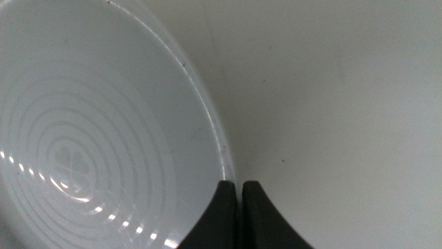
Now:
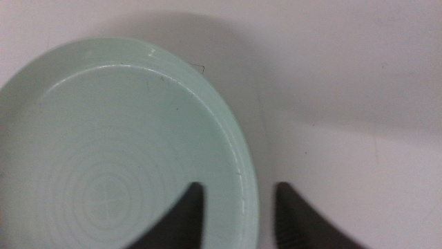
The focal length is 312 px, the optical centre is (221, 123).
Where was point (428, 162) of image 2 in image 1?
[415, 72]
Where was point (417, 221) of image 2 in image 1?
[398, 142]
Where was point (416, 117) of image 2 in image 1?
[402, 15]
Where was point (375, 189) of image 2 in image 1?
[349, 110]
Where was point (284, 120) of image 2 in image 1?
[240, 39]
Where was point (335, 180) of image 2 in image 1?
[304, 104]
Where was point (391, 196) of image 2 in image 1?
[368, 117]
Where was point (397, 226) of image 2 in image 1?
[375, 148]
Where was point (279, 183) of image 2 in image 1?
on the gripper
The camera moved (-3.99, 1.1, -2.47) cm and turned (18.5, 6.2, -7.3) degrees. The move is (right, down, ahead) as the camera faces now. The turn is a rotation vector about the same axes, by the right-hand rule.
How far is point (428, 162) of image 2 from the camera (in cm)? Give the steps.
In image 1: (415, 72)
Lens distortion: small
With the camera's turn undone = (415, 72) rotated by (-18.5, -6.2, 7.3) degrees = (371, 195)
Parallax in x = 371 - 428 = -57 px
Pixels from centre = 371 - 221 = 150 px
Depth = (focal length × move right - pixels from centre × move ahead) / parallax = (312 × (-3.99) - 150 × (-2.47)) / (-57) = (-1244.88 - (-370.5)) / (-57) = -874.38 / (-57) = 15.3 cm
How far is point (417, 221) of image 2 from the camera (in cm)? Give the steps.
In image 1: (398, 142)
Lens distortion: small
With the camera's turn undone = (398, 142) rotated by (-18.5, -6.2, 7.3) degrees = (358, 266)
Parallax in x = 358 - 417 = -59 px
Pixels from centre = 358 - 221 = 137 px
Depth = (focal length × move right - pixels from centre × move ahead) / parallax = (312 × (-3.99) - 137 × (-2.47)) / (-59) = (-1244.88 - (-338.39)) / (-59) = -906.49 / (-59) = 15.4 cm
